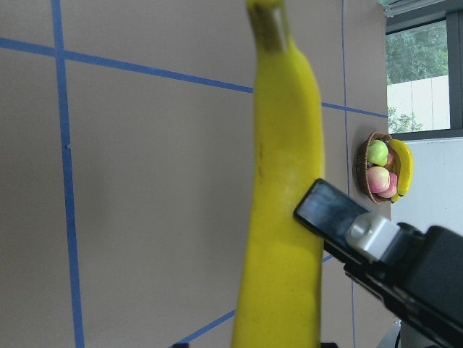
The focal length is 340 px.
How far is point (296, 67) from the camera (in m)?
0.161
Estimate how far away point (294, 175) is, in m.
0.162
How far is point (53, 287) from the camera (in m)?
0.366
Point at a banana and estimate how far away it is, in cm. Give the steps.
Location: (402, 156)
Edges: (401, 140), (402, 195)
Size in pixels = √((402 - 401)² + (195 - 140)²) = 55 px
Actual size ≈ 17.9 cm
Distance from the camera = focal length · actual size / size in pixels = 340 · 17.9 / 55 = 110.7 cm
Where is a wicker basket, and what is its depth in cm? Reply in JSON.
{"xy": [362, 163], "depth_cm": 100.3}
